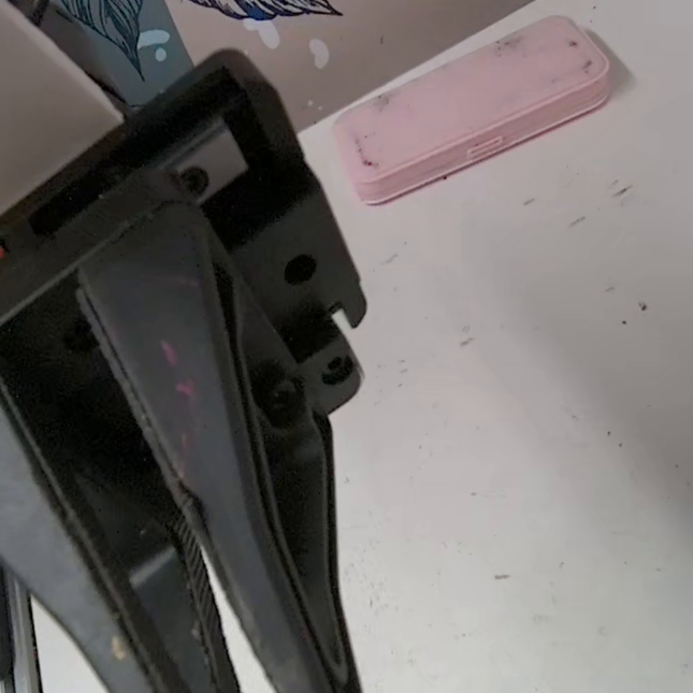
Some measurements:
<question>how long the pink case in real life
[cm] Say it as you would aloud.</question>
<answer>twenty-one centimetres</answer>
